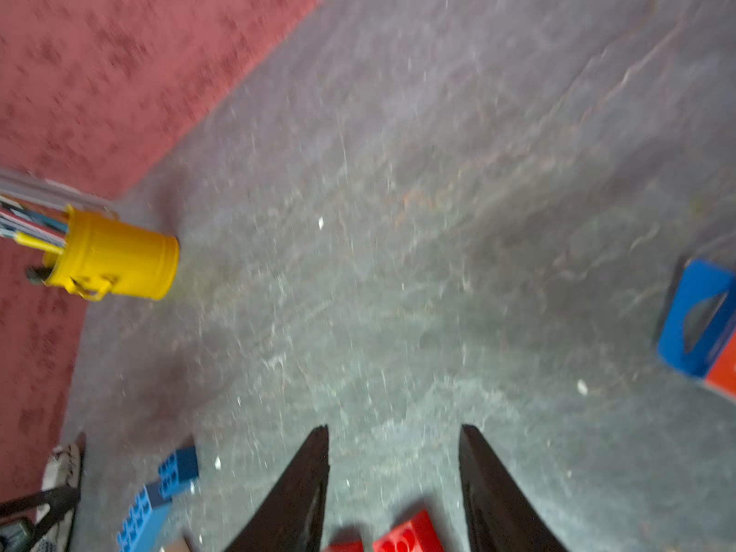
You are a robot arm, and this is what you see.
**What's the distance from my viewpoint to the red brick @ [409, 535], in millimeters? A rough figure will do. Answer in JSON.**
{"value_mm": 176}

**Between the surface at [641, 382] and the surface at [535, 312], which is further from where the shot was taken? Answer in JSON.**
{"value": "surface at [535, 312]"}

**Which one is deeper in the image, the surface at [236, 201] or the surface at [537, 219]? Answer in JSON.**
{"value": "surface at [236, 201]"}

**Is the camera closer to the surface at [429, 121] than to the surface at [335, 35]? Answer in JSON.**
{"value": true}

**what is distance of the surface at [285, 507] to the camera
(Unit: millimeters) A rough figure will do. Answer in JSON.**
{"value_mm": 67}

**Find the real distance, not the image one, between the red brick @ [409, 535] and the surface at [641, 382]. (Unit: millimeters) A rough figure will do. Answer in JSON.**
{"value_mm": 144}

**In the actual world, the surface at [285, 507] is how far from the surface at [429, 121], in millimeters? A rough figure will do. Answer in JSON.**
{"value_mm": 255}

